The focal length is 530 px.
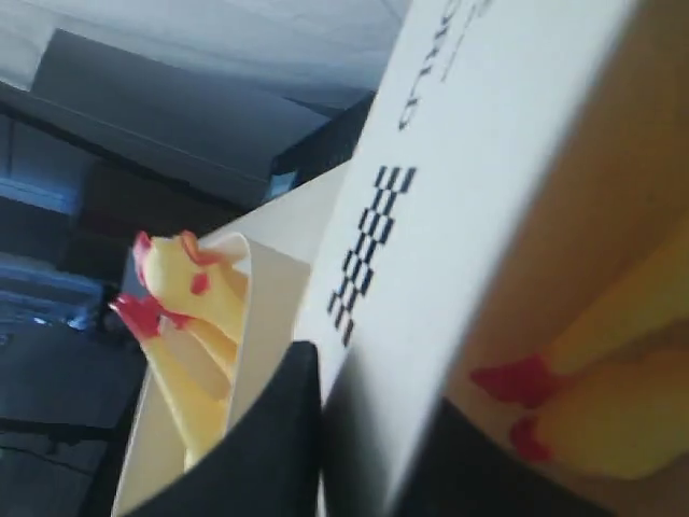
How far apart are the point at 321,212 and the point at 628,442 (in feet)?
1.48

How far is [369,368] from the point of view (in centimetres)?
9.6

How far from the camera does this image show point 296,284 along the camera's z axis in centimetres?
31.5

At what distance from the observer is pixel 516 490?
6.3 cm

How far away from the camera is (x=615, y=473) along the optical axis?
0.15m

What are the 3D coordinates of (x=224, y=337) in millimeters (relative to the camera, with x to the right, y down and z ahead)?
(-94, 80, 423)

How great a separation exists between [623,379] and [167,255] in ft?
1.09

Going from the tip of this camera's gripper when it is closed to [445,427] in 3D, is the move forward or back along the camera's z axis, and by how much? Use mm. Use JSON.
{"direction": "back", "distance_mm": 40}

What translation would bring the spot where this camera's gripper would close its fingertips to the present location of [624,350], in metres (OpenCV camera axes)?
(0.078, -0.002, 0.032)

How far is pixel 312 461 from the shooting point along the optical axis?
9.3cm

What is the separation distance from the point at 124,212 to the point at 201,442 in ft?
4.93

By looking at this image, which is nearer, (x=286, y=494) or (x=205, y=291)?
(x=286, y=494)

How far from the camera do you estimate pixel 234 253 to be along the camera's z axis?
0.40m

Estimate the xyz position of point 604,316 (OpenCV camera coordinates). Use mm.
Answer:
(73, 22, 150)

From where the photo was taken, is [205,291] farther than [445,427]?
Yes

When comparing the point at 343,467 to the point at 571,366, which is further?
the point at 571,366

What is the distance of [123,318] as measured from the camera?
385 millimetres

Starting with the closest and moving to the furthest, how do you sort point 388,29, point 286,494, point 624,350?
point 286,494, point 624,350, point 388,29

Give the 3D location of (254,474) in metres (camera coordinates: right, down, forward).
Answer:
(-0.012, 0.031, 0.069)

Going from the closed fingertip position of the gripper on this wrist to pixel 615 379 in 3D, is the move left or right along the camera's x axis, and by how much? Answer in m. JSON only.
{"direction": "right", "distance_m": 0.076}

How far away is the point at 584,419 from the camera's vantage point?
15.5 cm

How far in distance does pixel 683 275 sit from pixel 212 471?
124 mm

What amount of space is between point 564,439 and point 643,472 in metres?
0.02

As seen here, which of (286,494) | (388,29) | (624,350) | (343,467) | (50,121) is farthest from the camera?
(50,121)

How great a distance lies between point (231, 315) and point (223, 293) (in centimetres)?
1.8

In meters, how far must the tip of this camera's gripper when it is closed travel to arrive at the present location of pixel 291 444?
0.04

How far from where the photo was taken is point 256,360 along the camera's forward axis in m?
0.28
